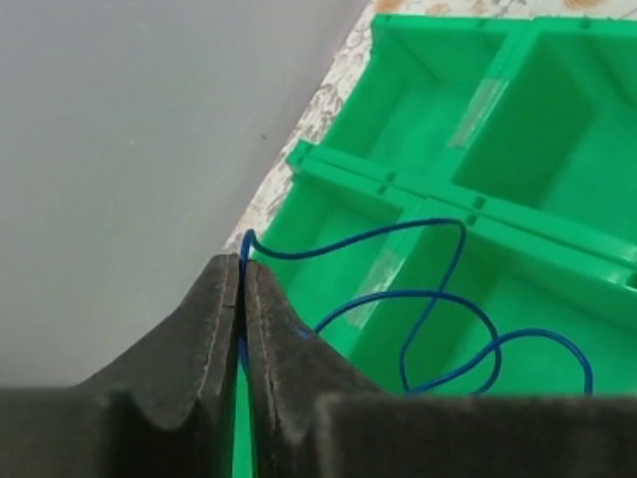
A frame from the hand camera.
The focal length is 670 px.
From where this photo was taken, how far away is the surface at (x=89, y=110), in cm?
about 54.4 centimetres
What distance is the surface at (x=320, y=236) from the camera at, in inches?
about 21.2 inches
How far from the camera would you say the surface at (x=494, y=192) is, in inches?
about 15.6 inches
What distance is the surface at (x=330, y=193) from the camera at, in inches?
about 20.4 inches
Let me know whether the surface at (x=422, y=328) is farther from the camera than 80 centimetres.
no
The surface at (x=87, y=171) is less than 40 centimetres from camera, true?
no
